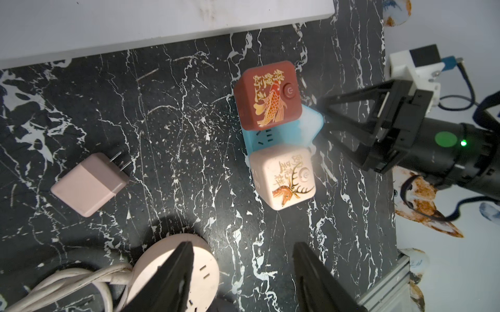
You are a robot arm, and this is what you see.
**If the loose pink adapter were nudged slightly leftward in the image, would it get farther sideways from the blue socket block at (308, 127)?
a: no
b: yes**
b

**Suppose a depth-based mist overlay is applied to the picture. Which of the blue socket block at (308, 127) or the loose pink adapter would be hidden more by the mist?
a: the blue socket block
b: the loose pink adapter**
a

**With zero at the image's left edge, would a horizontal ruler reading at the loose pink adapter exceed one at the gold fish?
a: no
b: yes**
a

**Would the loose pink adapter need a longer hook than the blue socket block at (308, 127) to pull it in to the camera?
a: no
b: yes**
a

